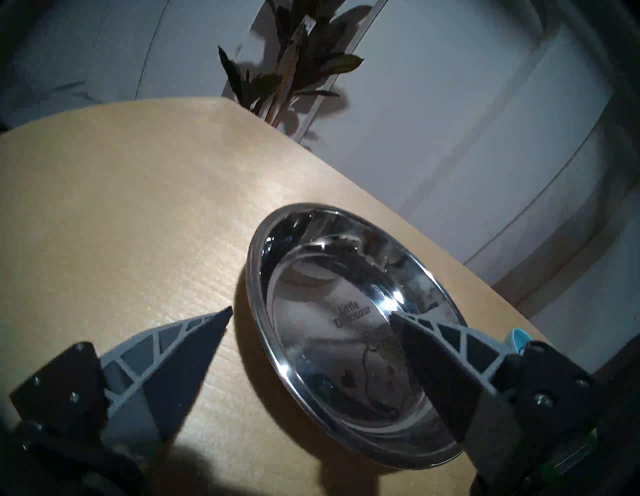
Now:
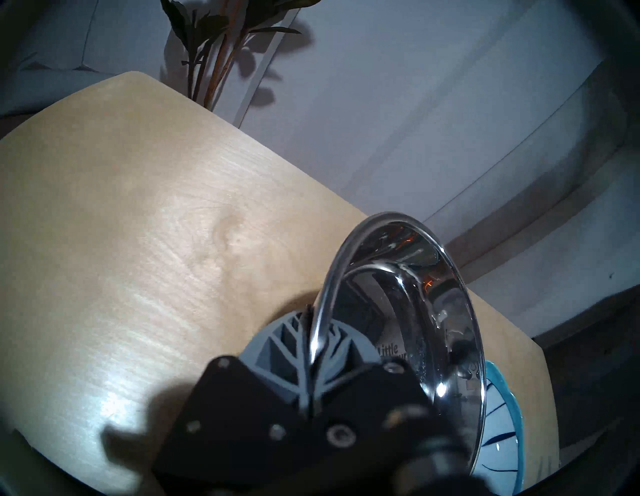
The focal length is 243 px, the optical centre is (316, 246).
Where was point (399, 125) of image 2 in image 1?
[426, 178]
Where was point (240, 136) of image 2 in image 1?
[314, 158]
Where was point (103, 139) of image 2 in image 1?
[215, 133]
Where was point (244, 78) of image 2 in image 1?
[288, 136]
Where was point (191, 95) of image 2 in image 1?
hidden
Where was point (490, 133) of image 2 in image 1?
[513, 182]
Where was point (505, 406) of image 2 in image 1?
hidden
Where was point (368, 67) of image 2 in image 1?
[397, 127]
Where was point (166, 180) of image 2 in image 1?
[269, 172]
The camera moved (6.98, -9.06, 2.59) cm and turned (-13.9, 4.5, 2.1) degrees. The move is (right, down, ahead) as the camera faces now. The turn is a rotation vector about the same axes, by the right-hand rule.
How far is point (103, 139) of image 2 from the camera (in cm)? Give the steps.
Match in image 1: (215, 133)
Lens distortion: too large to triangulate
Depth ~ 21.6 cm
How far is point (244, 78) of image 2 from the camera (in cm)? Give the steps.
Match in image 1: (288, 136)
Lens distortion: too large to triangulate
Depth ~ 112.8 cm
